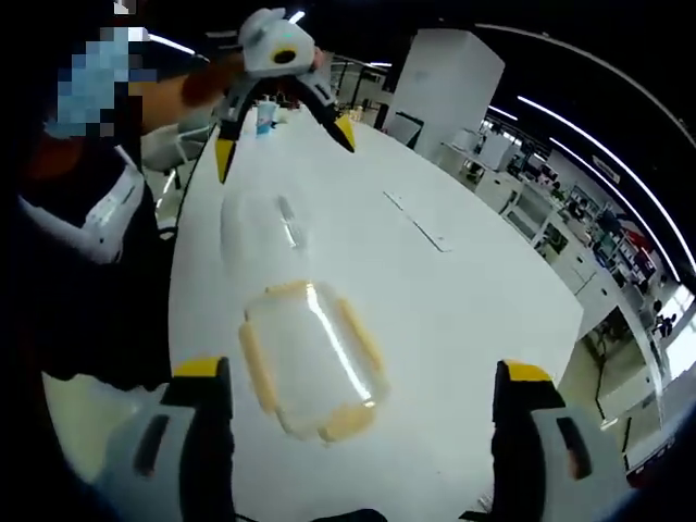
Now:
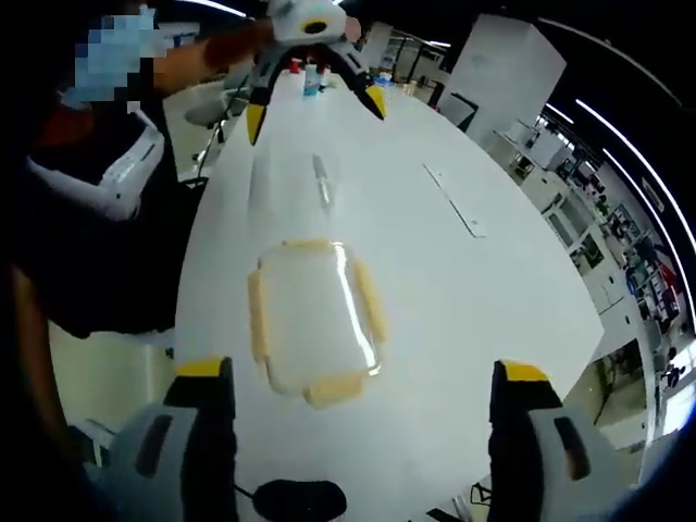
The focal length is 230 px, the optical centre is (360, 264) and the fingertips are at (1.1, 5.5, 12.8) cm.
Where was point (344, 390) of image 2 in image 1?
[355, 423]
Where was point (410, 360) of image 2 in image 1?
[410, 382]
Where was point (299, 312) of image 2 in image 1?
[296, 357]
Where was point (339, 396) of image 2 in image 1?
[353, 428]
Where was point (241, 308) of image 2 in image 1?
[238, 359]
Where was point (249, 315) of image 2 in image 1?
[247, 366]
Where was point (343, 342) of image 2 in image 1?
[343, 378]
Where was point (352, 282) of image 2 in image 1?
[341, 320]
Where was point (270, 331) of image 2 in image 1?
[271, 379]
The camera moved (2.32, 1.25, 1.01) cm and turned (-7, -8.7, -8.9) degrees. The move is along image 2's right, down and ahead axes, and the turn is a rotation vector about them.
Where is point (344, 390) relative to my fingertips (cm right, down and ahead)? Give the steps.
In image 1: (355, 423)
Lens distortion: too large to triangulate
Estimated depth ≈ 24.0 cm
Right of the camera ≈ -1.9 cm
Down from the camera ≈ 14.8 cm
Offset = (right, down, depth) − fingertips = (-1.9, 14.8, 24.0) − (1.1, 5.5, 12.8) = (-3.0, 9.3, 11.2) cm
If I closed now, would that point be between the fingertips? no
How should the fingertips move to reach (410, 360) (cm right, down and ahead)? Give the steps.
In image 1: (410, 382)
Lens distortion: large, but it mostly cancels out here
Corrected for the turn = (410, 382) rotated by (7, 8.7, 8.9) degrees = (427, 361)
Disparity in x = 427 − 410 = 17 px
Pixels from centre = 427 − 360 = 67 px
Depth = (focal length × move right − pixels from centre × move ahead) ÷ disparity = (230 × 2.32 − 67 × 1.01) ÷ 17 = (533.6 − 67.67) ÷ 17 = 465.93 ÷ 17 = 27.4 cm
Right of the camera ≈ 6.5 cm
Down from the camera ≈ 12.4 cm
Offset = (right, down, depth) − fingertips = (6.5, 12.4, 27.4) − (1.1, 5.5, 12.8) = (5.4, 6.9, 14.6) cm
If I closed now, would that point be between the fingertips? no
